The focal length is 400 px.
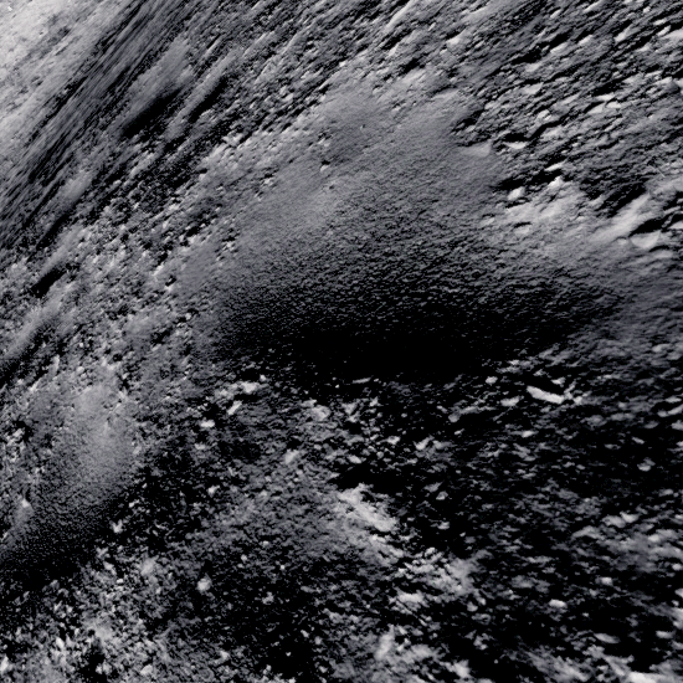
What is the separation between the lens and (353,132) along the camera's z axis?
1.67 meters

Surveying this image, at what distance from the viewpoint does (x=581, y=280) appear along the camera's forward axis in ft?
2.85

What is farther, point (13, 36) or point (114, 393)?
point (13, 36)

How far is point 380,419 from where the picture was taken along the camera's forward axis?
3.31ft

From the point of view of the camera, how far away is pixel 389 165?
4.70 feet

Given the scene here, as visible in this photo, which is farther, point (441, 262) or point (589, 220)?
point (441, 262)

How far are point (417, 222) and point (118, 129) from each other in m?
4.89

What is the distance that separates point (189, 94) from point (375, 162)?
9.19 feet

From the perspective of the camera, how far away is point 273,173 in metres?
1.94

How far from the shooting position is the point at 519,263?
3.18 ft

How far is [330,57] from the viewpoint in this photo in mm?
2082

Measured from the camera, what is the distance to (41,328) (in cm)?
317

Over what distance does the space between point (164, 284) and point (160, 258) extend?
0.28 meters

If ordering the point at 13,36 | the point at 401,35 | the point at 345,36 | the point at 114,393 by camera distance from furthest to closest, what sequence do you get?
the point at 13,36 → the point at 345,36 → the point at 114,393 → the point at 401,35

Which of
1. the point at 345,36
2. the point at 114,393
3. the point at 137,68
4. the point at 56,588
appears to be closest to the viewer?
the point at 56,588

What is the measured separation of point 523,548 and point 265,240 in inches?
56.8

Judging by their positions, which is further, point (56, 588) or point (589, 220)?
point (56, 588)

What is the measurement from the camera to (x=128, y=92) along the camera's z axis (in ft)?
17.2

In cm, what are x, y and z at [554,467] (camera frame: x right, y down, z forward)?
(40, 23, 75)

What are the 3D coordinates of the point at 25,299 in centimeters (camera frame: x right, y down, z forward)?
(-319, -42, 396)

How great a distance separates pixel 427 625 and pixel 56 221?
556 cm

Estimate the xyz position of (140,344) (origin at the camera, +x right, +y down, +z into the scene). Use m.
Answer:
(-1.01, 0.01, 1.99)

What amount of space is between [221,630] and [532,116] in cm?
163
